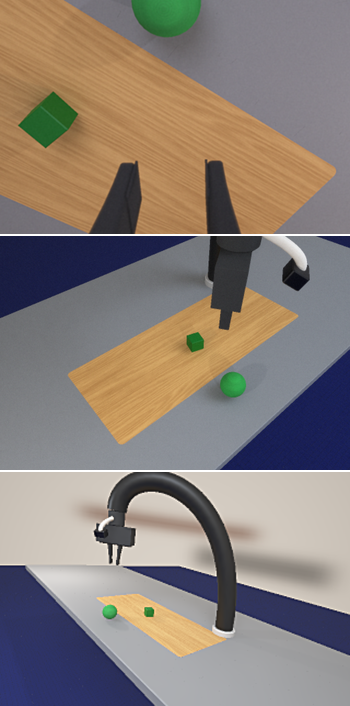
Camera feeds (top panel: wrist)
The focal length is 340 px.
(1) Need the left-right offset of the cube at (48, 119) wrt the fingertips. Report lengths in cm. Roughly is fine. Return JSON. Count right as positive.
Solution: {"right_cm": -13}
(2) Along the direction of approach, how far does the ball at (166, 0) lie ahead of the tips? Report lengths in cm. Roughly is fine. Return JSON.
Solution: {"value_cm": 15}
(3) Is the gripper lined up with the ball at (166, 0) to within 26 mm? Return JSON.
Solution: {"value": false}
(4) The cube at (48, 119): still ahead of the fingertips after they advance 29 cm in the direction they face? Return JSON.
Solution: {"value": false}
